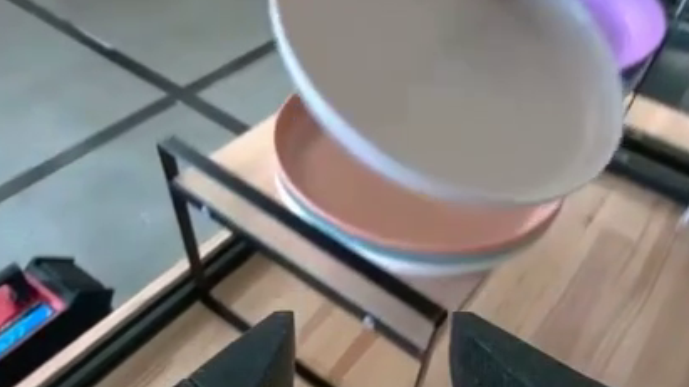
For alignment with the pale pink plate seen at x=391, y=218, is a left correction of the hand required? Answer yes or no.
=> No.
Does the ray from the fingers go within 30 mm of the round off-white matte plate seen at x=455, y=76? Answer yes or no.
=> No.
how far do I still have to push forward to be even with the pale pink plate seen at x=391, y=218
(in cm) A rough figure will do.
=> Roughly 21 cm ahead of the tips.
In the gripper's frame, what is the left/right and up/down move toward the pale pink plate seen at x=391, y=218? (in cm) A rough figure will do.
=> Go 2 cm right and 4 cm down.
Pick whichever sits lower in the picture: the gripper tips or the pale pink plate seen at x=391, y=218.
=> In the picture, the gripper tips appear lower than the pale pink plate seen at x=391, y=218.
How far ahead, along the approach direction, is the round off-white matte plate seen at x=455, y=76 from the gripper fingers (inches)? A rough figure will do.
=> Something like 8 in.
